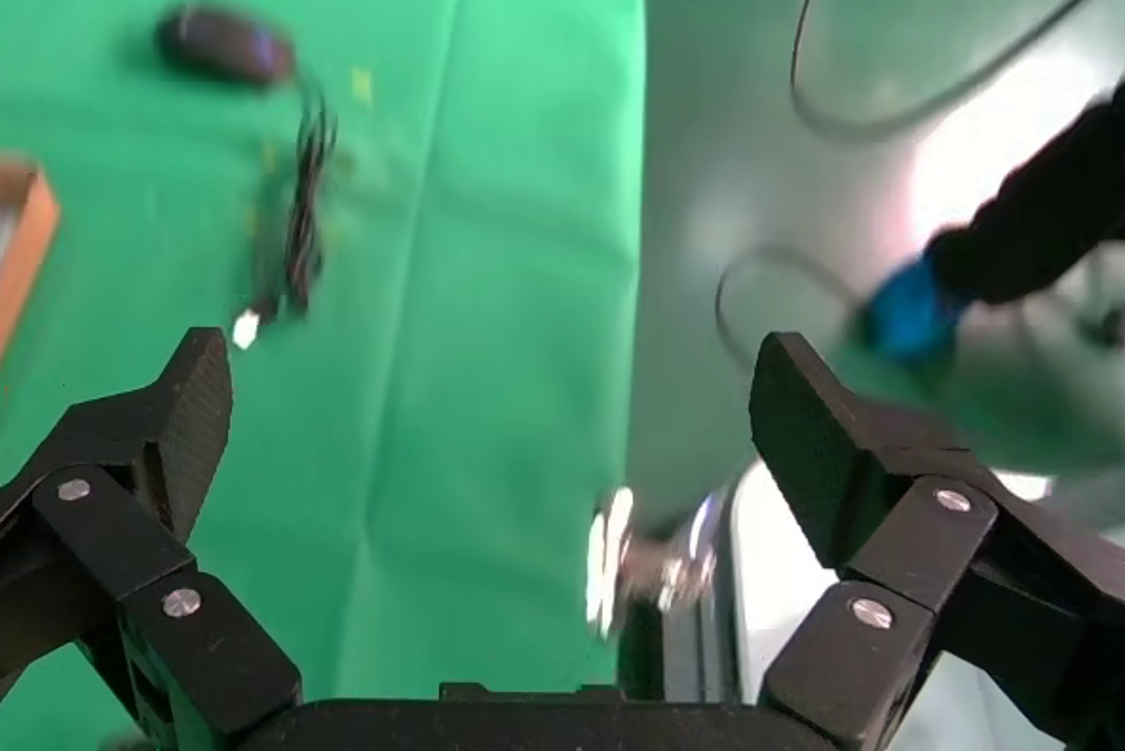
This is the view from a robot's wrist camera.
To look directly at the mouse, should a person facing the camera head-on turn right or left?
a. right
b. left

a.

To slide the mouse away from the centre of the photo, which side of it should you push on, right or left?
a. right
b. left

a.

